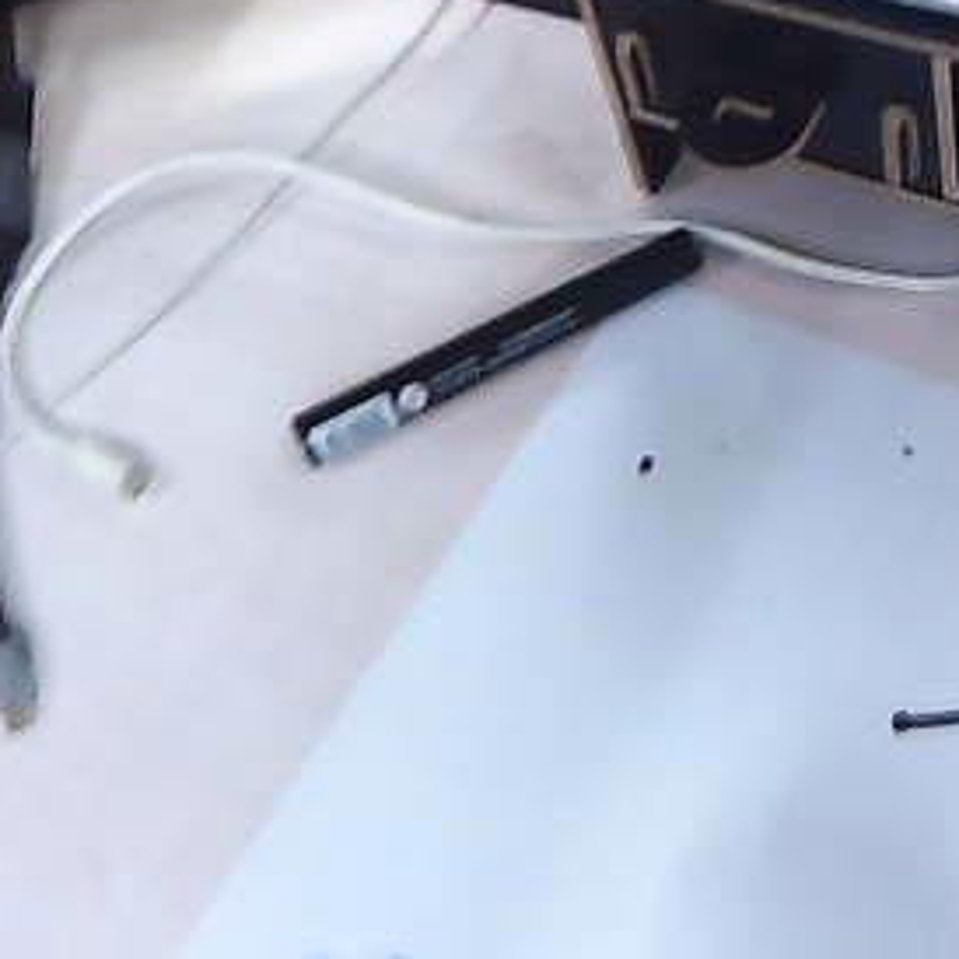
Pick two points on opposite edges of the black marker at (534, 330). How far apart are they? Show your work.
Physical span ~ 13.7 cm
Edges: (301, 444), (698, 251)
Span in pixels = sqrt((698 - 301)**2 + (444 - 251)**2) = 441 px
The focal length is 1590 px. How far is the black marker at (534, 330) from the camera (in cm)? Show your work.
Depth = focal length * physical span / span in pixels = 1590 * 13.7 / 441 = 49.4 cm
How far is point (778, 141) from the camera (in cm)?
42.9
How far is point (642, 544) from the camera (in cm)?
45.8
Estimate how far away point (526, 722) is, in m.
0.439
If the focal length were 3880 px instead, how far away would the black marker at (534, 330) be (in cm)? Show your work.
Depth = focal length * physical span / span in pixels = 3880 * 13.7 / 441 = 120.5 cm
